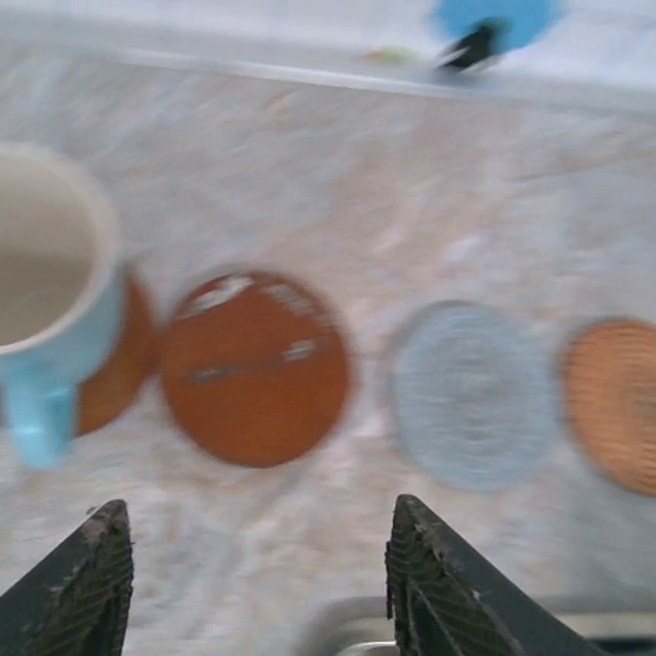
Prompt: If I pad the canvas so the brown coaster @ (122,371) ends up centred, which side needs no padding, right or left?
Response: Right.

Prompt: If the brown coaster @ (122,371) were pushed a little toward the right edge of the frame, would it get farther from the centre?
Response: No.

